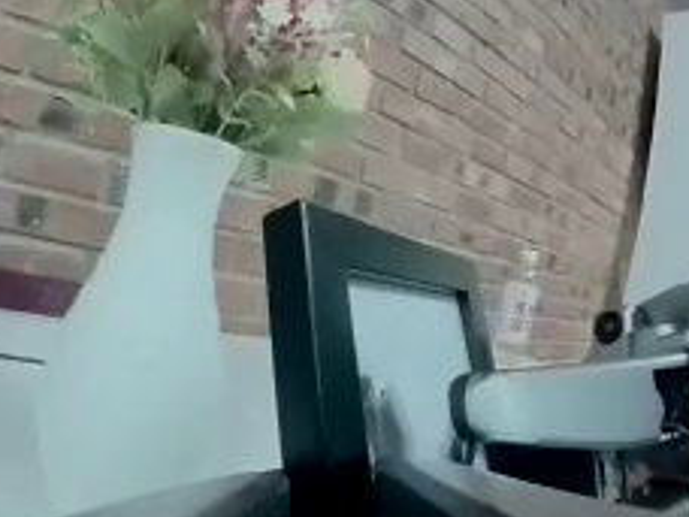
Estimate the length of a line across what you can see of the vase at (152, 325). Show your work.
True size ≈ 7.5 cm
Endpoints: (69, 310), (218, 337)
Size in pixels = √((218 − 69)² + (337 − 310)²) = 151 px
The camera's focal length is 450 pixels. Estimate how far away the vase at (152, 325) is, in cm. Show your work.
Depth = focal length × true size / size in pixels = 450 × 7.5 / 151 = 22.4 cm
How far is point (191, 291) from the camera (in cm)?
22.2
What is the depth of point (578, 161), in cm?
114.7
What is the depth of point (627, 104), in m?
1.316
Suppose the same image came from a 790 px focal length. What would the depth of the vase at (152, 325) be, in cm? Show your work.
Depth = focal length × true size / size in pixels = 790 × 7.5 / 151 = 39.2 cm
